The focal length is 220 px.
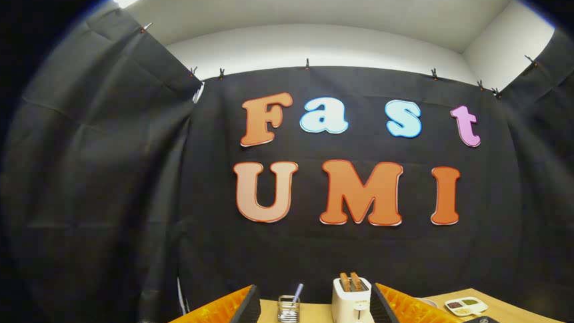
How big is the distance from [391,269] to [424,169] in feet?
1.86

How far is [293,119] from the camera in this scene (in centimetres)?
110.1

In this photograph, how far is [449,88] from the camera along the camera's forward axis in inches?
42.28

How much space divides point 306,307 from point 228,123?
1.09 m

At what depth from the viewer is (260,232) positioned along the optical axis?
92.1cm

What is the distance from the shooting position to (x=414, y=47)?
1.36 meters

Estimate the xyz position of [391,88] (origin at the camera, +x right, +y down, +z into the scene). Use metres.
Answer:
(0.580, -0.515, 1.109)

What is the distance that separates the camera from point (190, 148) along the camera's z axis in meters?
1.15

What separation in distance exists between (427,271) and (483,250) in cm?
38.6

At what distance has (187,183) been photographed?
1.07m

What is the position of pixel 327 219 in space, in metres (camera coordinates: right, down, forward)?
(0.171, 0.278, 0.883)

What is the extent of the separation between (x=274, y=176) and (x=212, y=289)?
709mm

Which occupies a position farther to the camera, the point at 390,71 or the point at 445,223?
the point at 390,71

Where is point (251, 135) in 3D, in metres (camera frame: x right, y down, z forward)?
(-0.180, -0.153, 1.102)

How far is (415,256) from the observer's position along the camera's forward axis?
0.76m

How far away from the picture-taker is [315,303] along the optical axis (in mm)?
754

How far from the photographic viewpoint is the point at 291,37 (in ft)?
5.06

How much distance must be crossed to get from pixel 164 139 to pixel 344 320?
4.005ft

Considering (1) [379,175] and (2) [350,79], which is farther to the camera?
(2) [350,79]

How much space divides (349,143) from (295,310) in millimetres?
840

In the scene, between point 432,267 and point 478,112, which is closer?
point 432,267
